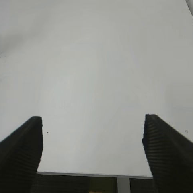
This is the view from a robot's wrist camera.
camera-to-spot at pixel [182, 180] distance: 0.076 m.
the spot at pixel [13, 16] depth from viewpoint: 0.537 m.
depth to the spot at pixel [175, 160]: 0.082 m.
